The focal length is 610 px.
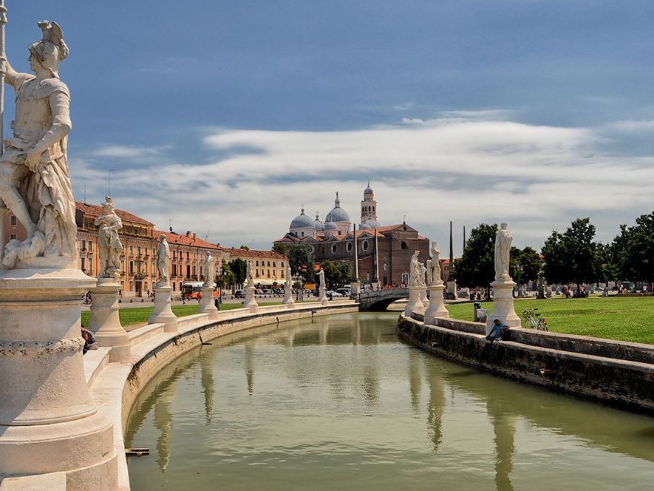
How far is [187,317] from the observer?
87.7ft

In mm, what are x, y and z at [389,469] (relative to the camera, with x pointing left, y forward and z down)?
(-891, 8662, 3199)

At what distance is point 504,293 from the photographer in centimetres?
1804

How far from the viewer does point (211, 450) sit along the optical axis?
381 inches

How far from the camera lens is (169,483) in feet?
26.7

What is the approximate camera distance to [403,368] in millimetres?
19074

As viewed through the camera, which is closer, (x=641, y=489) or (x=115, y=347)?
(x=641, y=489)

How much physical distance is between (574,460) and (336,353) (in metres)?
14.7

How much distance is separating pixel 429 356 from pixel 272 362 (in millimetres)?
5844

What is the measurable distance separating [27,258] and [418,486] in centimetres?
570

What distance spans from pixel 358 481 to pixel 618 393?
6743 millimetres

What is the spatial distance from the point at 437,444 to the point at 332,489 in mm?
2860

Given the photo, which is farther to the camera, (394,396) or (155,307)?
(155,307)

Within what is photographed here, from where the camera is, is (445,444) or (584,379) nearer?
(445,444)

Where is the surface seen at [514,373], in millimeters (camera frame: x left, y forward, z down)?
(-4983, 15928, 3384)

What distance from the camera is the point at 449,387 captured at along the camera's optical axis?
15.6 m

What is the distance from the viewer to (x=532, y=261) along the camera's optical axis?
65.2 m

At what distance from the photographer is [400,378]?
1712cm

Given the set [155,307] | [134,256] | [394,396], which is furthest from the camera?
[134,256]

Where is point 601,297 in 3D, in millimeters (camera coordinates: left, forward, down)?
(-23609, 51256, 4483)

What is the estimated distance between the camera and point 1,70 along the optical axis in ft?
16.6

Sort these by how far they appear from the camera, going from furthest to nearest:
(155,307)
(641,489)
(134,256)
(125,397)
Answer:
(134,256), (155,307), (125,397), (641,489)

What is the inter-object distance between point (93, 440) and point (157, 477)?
4338mm
